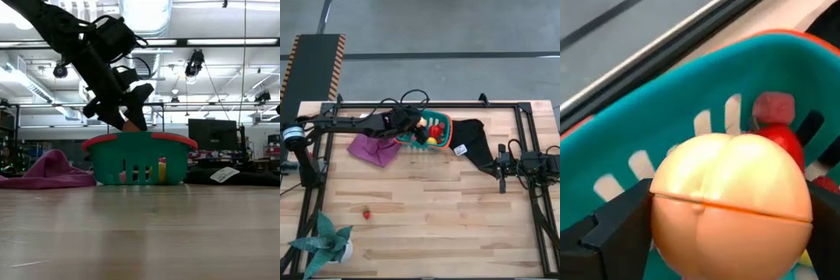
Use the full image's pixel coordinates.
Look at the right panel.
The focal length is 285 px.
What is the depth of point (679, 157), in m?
0.089
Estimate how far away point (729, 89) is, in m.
0.189
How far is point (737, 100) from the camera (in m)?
0.206
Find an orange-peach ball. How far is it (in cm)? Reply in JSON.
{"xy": [729, 212], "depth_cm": 7.5}
